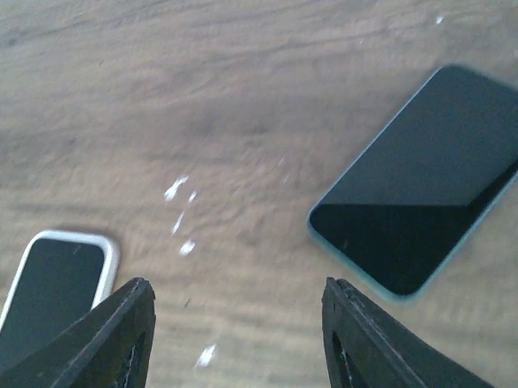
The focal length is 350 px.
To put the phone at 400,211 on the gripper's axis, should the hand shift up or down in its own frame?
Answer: Down
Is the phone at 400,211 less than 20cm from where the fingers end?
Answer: Yes
